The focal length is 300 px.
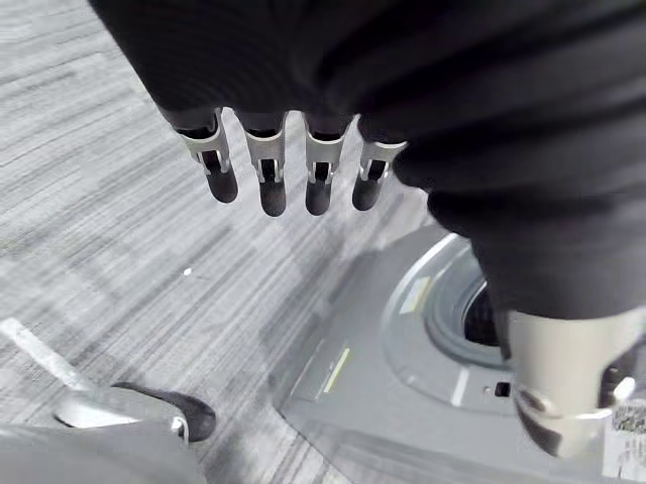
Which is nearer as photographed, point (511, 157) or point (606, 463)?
point (511, 157)

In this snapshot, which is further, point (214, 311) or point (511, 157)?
point (214, 311)

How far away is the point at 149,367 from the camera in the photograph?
0.503 m

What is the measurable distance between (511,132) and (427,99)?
1.5cm

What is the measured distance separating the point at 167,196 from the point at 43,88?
0.272m

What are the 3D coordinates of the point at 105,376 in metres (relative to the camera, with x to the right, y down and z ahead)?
(-0.349, 0.194, 0.470)

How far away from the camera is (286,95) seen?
0.075m

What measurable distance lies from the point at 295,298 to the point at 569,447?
593mm

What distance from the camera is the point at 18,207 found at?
47.5 cm

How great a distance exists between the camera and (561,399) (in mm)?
88

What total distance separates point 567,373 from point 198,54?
11.6 centimetres

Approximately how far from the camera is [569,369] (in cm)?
7.5

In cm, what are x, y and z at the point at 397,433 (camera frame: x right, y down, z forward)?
(8.4, 22.9, 38.2)

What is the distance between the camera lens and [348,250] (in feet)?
2.593

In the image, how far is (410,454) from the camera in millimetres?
369

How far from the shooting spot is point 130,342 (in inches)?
19.70

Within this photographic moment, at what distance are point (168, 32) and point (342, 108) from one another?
0.037 m

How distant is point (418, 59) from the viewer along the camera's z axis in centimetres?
4.9

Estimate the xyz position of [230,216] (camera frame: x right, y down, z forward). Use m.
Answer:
(-0.215, -0.076, 0.653)

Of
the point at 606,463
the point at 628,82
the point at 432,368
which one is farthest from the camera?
the point at 432,368

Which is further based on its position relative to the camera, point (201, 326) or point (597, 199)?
point (201, 326)

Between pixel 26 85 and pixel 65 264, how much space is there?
334mm

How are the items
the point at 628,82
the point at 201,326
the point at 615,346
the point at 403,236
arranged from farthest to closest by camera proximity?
the point at 403,236, the point at 201,326, the point at 615,346, the point at 628,82
